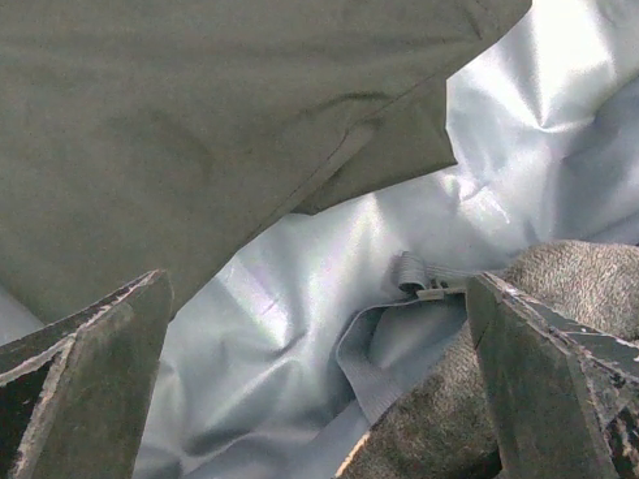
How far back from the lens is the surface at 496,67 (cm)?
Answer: 31.4
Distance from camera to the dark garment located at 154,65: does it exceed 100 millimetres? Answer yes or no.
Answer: Yes.
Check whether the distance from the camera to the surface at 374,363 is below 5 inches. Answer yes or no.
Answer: No.
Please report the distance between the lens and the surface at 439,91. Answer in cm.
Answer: 29.3
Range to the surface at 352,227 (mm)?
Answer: 302
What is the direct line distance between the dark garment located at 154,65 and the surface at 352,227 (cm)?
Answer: 13.9
